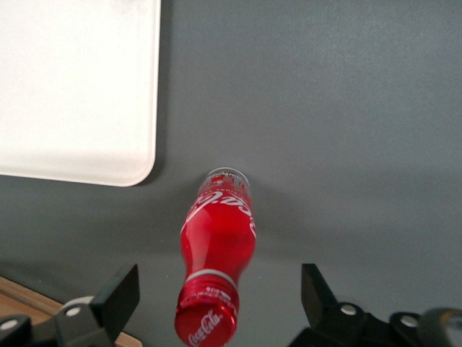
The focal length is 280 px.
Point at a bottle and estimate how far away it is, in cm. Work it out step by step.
Location: (219, 236)
Endpoints: (182, 255), (249, 260)
Size in the image = sqrt((249 - 182)^2 + (260 - 255)^2) = 67 px
Real size: about 3.9 cm
Depth = focal length * real size / size in the image = 280 * 3.9 / 67 = 16.3 cm
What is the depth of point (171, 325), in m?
0.334
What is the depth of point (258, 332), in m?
0.337
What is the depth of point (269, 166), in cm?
28.6
